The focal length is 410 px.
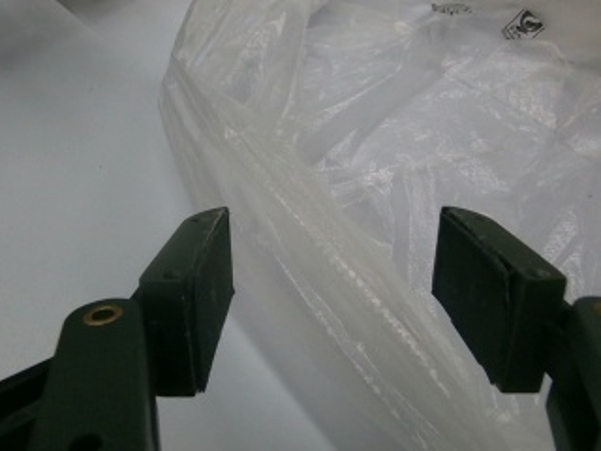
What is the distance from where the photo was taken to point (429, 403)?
136 millimetres

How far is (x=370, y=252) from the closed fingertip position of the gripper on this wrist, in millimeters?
62

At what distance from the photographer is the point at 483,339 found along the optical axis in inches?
3.11

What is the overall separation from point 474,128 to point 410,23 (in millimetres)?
89

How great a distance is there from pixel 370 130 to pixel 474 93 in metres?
0.05

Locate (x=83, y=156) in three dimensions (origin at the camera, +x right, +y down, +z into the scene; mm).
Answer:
(-127, -40, 242)

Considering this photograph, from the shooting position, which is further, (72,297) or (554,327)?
(72,297)

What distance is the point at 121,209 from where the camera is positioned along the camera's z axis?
0.703 feet

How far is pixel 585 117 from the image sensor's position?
0.18m

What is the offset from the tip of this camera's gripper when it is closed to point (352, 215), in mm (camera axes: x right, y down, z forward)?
(11, -11, 70)

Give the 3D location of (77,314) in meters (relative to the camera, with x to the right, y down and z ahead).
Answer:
(-0.037, 0.015, 0.068)

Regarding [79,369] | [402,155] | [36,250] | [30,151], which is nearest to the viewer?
[79,369]

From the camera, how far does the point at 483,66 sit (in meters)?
0.20

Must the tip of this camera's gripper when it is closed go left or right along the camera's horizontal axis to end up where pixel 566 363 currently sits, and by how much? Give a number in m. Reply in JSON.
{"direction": "right", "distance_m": 0.031}

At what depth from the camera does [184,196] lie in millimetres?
210

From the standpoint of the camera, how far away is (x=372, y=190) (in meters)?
0.19

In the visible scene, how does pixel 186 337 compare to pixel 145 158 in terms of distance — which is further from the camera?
pixel 145 158

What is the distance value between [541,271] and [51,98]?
313 mm

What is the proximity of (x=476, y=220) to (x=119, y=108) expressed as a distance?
239mm

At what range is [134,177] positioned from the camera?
0.736 ft

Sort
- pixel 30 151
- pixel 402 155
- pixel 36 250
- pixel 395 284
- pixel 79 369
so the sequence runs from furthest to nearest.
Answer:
pixel 30 151 > pixel 36 250 > pixel 402 155 > pixel 395 284 > pixel 79 369

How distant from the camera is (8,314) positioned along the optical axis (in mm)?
196

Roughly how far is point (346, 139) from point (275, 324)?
97mm

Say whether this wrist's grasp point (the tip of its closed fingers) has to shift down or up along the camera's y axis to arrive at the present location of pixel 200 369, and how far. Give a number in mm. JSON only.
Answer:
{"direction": "down", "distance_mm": 19}

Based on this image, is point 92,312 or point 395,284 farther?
point 395,284

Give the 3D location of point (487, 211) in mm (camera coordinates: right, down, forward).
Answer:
(78, -6, 167)

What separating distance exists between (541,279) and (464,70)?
0.17 meters
